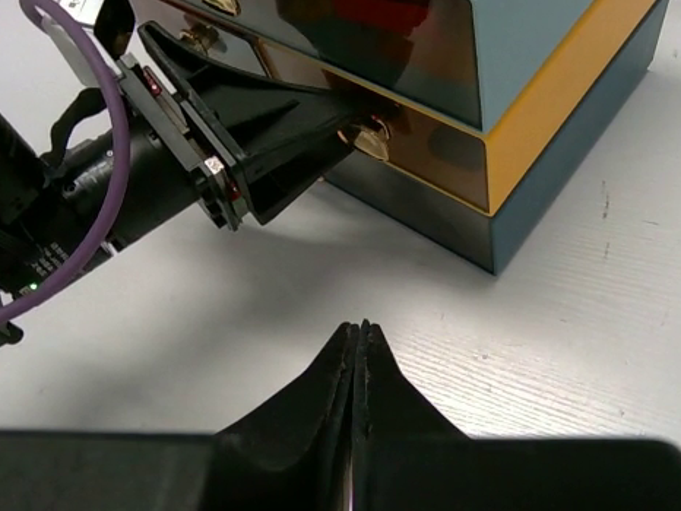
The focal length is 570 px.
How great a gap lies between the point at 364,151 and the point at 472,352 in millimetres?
152

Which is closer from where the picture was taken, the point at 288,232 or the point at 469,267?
the point at 469,267

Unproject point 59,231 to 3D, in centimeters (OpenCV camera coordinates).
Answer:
(-13.7, -1.2, 29.0)

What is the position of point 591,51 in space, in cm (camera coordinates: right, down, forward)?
(14.2, -11.6, 31.6)

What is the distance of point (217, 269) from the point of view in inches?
18.54

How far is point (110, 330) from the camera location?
1.542 feet

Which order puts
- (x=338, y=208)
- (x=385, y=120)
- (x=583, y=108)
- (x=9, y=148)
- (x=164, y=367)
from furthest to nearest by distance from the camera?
(x=338, y=208) > (x=164, y=367) > (x=583, y=108) > (x=385, y=120) > (x=9, y=148)

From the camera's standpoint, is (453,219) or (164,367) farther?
(164,367)

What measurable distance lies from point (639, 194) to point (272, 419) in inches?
15.65

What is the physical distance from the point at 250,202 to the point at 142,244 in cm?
21.8

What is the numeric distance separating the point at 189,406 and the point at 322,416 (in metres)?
0.36

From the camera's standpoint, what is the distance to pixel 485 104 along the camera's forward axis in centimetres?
25.0

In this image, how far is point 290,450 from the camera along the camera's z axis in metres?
0.07

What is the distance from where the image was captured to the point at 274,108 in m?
0.31

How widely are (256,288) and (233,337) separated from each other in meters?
0.04

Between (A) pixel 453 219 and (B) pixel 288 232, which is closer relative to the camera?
(A) pixel 453 219

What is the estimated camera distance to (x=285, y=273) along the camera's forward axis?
1.482 feet

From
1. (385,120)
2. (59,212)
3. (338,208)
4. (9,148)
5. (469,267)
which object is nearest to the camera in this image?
(9,148)

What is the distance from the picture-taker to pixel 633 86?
1.452 ft

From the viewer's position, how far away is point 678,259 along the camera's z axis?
37.3 centimetres

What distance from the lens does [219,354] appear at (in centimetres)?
43.3

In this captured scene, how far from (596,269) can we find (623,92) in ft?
0.47

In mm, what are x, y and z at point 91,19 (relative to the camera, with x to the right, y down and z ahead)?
(-135, -129, 325)
